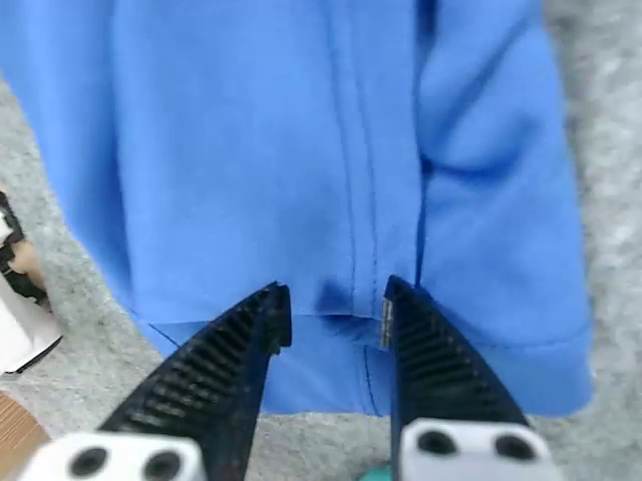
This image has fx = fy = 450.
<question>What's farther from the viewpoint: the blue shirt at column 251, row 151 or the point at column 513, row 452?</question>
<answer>The blue shirt at column 251, row 151.</answer>
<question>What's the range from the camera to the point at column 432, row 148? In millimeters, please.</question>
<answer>103 mm.</answer>
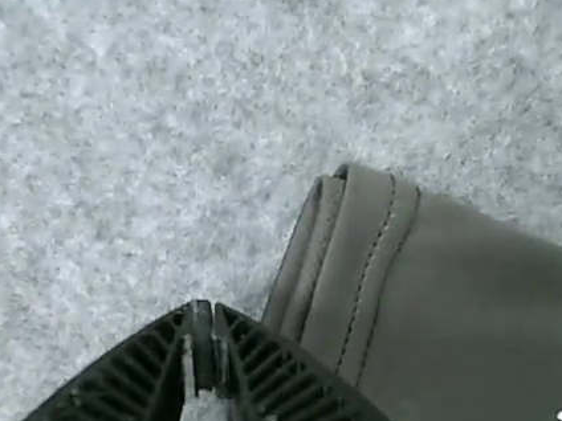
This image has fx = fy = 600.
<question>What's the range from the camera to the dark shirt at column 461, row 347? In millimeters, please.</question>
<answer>144 mm.</answer>
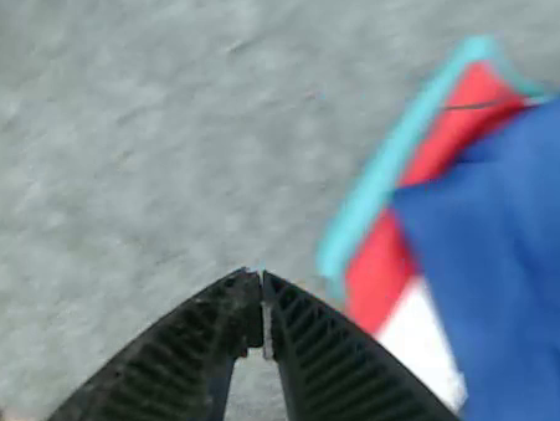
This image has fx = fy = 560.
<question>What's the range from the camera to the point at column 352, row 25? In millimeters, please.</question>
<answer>262 mm.</answer>
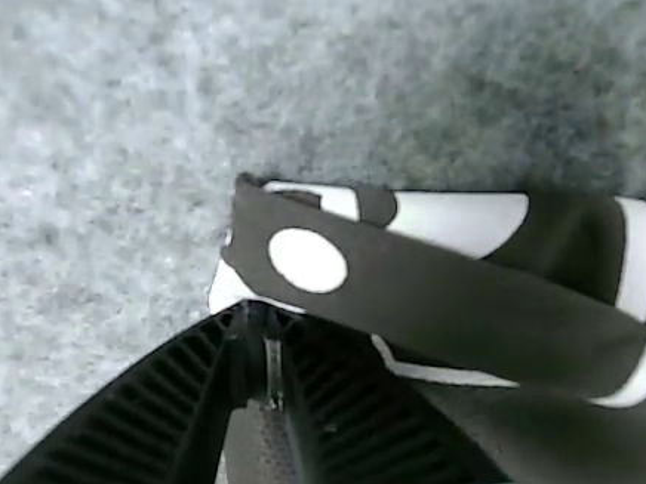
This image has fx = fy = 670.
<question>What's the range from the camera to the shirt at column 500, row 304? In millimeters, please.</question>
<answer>113 mm.</answer>
